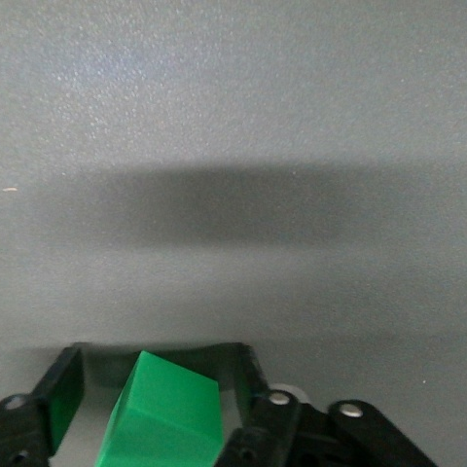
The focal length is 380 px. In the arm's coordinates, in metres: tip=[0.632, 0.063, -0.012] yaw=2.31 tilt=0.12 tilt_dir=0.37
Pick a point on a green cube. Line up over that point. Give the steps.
Green cube: at (161, 422)
Spot straight below the gripper: (159, 380)
Offset right in the picture: about 0.005 m
Offset up in the picture: about 0.010 m, after correcting for the viewing angle (in raw pixels, the point is below the landing spot)
Picture right, in the arm's axes = (cos(yaw), sin(yaw)) = (cos(2.31), sin(2.31)) = (-0.674, 0.739)
Picture up, in the arm's axes = (-sin(yaw), cos(yaw)) = (-0.739, -0.674)
Move = offset right * picture right + offset up * picture up = 0.005 * (-0.674, 0.739) + 0.010 * (-0.739, -0.674) = (-0.011, -0.003) m
New position = tip + move = (0.632, 0.063) + (-0.011, -0.003) = (0.621, 0.060) m
Distance to move = sqrt((-0.011)^2 + (-0.003)^2) = 0.011 m
Already lined up (within 0.02 m)? 0.011 < 0.02, so yes
